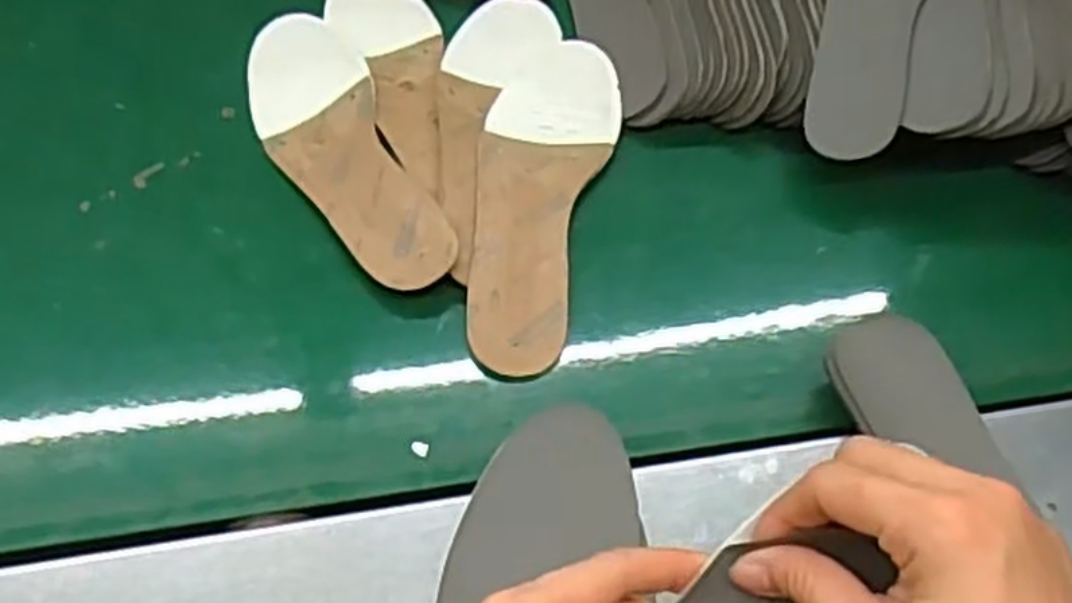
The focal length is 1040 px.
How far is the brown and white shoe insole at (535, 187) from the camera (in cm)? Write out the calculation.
Edges: (578, 40), (492, 373)
Physical size ≈ 21.0 cm
Size in the image = √((578 − 492)² + (373 − 40)²) = 344 px
Depth = focal length × physical size / size in the image = 1040 × 21.0 / 344 = 63.5 cm
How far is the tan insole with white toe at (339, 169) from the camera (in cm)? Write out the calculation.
Edges: (274, 19), (416, 290)
Physical size ≈ 19.3 cm
Size in the image = √((416 − 274)² + (290 − 19)²) = 306 px
Depth = focal length × physical size / size in the image = 1040 × 19.3 / 306 = 65.6 cm
